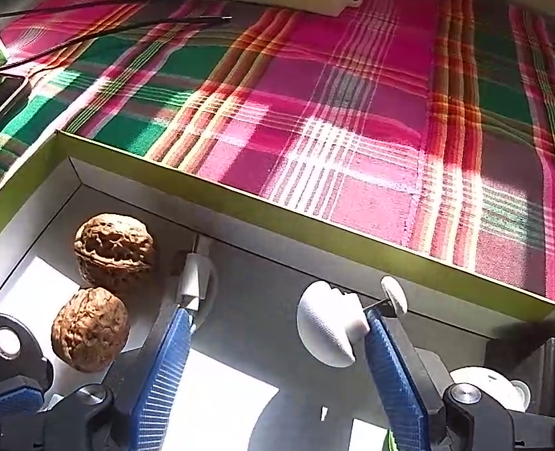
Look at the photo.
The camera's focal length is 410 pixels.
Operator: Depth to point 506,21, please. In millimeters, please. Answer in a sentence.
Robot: The range from the camera to point 506,21 is 290 millimeters.
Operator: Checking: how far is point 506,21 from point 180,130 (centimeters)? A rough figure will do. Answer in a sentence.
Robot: From point 506,21 to point 180,130 it is 30 centimeters.
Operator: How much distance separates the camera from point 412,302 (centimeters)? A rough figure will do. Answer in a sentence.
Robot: The distance between the lens and point 412,302 is 14 centimeters.
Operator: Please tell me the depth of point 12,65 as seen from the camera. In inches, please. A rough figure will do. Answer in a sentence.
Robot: The estimated depth of point 12,65 from the camera is 9 inches.
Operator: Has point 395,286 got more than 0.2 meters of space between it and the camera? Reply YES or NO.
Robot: NO.
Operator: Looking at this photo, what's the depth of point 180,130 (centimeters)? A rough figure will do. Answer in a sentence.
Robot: In this image, the depth of point 180,130 is roughly 20 centimeters.
